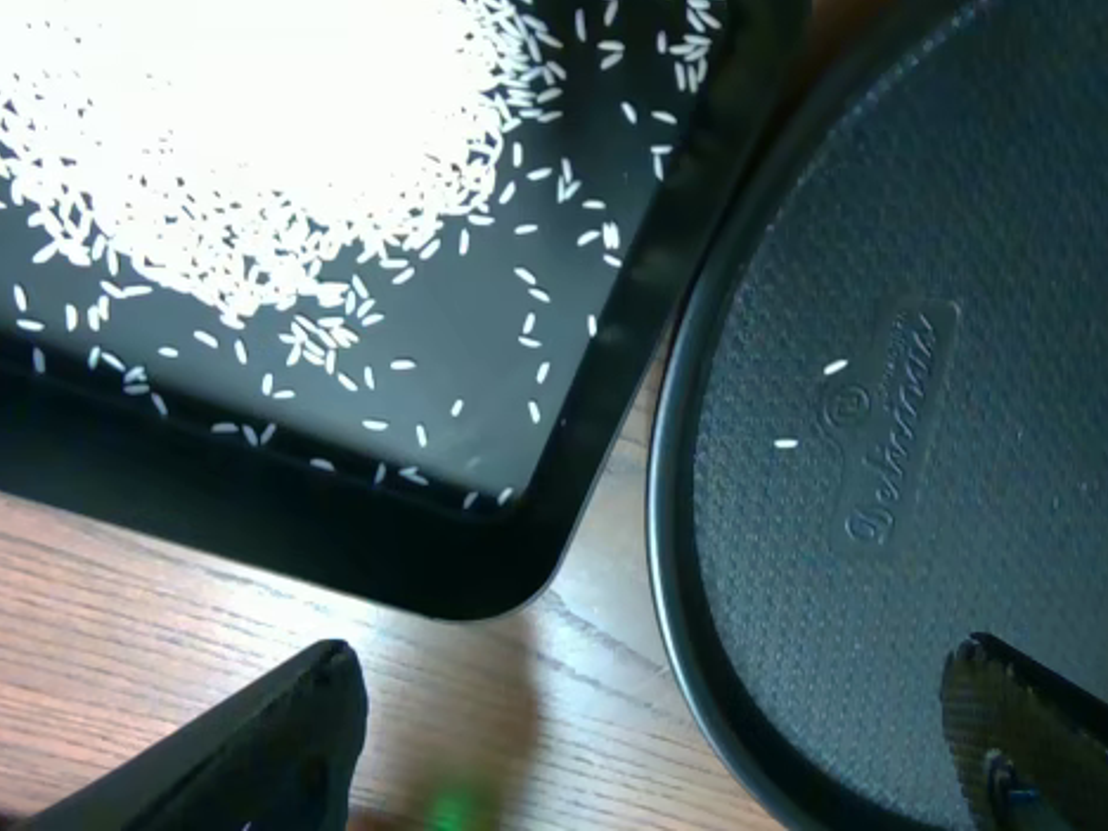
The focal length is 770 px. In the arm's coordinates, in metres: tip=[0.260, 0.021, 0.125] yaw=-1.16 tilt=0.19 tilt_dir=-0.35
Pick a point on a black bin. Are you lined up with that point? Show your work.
Black bin: pixel (581, 453)
Spot straight below the gripper: (594, 384)
Gap right in the picture ≈ -0.004 m
Gap up in the picture ≈ -0.018 m
Picture right, in the arm's axes = (cos(yaw), sin(yaw)) = (cos(-1.16), sin(-1.16)) = (0.399, -0.917)
Picture up, in the arm's axes = (-sin(yaw), cos(yaw)) = (0.917, 0.399)
Move = gap right · picture right + gap up · picture up = -0.004 · (0.399, -0.917) + (-0.018) · (0.917, 0.399) = (-0.018, -0.004) m
Goal = tip + move = (0.260, 0.021) + (-0.018, -0.004) = (0.242, 0.017) m
Distance to move = √((-0.018)² + (-0.004)²) = 0.018 m
Lined up (within 0.02 m)? 0.018 < 0.02, so yes
